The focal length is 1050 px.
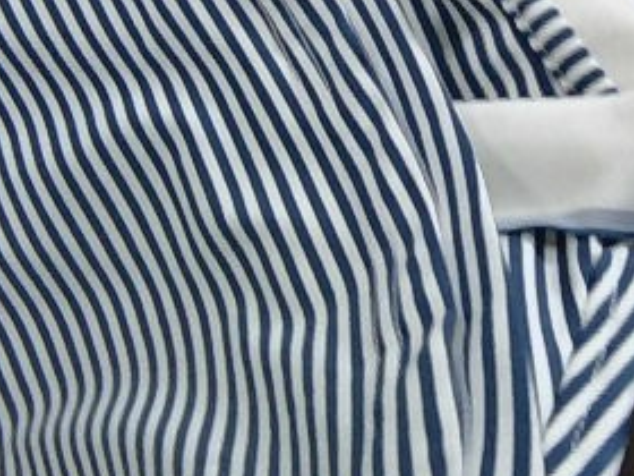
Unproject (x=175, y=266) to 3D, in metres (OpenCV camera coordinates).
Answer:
(-0.039, 0.008, 0.299)

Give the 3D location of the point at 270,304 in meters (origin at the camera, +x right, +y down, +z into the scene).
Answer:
(-0.012, 0.018, 0.284)

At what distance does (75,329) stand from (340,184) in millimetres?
95

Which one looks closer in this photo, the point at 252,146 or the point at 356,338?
the point at 356,338

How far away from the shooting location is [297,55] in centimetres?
28.4

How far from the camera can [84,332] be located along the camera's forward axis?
0.32 m

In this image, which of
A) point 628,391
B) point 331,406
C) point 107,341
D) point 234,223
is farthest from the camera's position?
point 107,341

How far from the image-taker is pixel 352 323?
26.9 cm

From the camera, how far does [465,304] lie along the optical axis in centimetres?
25.2

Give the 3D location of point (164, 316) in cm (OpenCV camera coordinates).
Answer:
(-4.2, 2.2, 30.2)

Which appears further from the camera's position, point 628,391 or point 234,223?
point 234,223

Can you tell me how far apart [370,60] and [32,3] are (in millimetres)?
110

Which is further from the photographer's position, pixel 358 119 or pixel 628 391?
pixel 358 119

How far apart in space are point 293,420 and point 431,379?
1.64 inches

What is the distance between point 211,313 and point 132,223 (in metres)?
0.04

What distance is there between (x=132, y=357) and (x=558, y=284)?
4.94 inches

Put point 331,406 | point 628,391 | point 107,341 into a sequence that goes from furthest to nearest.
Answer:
point 107,341, point 331,406, point 628,391

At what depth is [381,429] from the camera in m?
0.26

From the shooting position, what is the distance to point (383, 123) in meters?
0.27

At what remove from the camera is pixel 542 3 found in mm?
261

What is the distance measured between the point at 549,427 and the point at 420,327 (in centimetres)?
4.1

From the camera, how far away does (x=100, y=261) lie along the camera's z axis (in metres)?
0.31

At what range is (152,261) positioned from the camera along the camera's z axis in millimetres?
303
